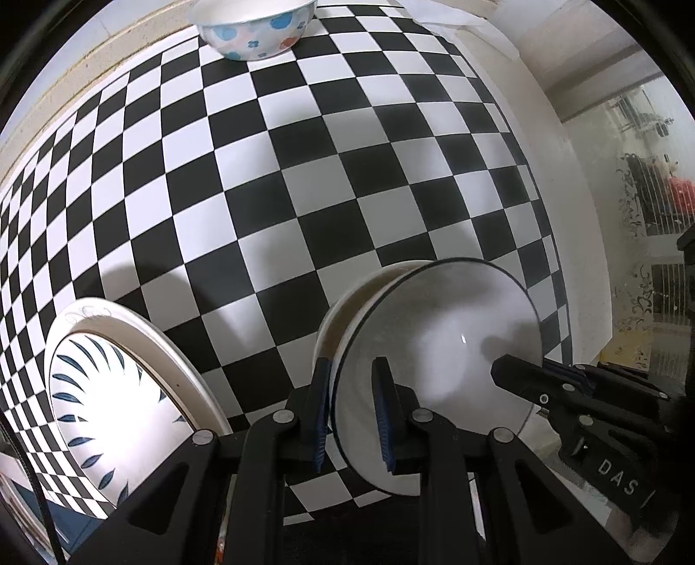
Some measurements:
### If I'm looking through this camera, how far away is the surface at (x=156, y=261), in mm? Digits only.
155

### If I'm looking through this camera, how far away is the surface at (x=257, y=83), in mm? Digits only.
160

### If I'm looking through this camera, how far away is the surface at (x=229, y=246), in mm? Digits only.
166

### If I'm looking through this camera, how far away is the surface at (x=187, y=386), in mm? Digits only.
130

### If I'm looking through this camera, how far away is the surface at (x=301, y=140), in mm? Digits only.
171

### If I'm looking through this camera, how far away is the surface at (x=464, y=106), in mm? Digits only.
197

